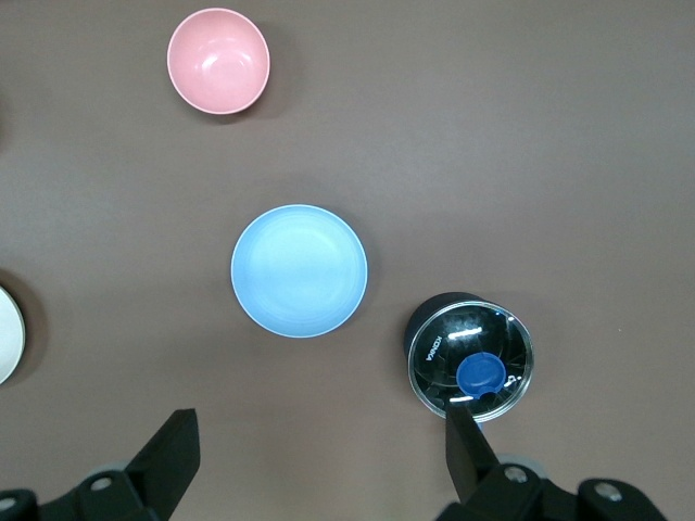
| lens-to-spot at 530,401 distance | 26.2 inches |
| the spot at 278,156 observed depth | 24.5 inches |
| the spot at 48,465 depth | 26.7 inches |
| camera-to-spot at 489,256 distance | 25.1 inches |
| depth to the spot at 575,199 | 24.6 inches |
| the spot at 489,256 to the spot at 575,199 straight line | 6.0 inches |
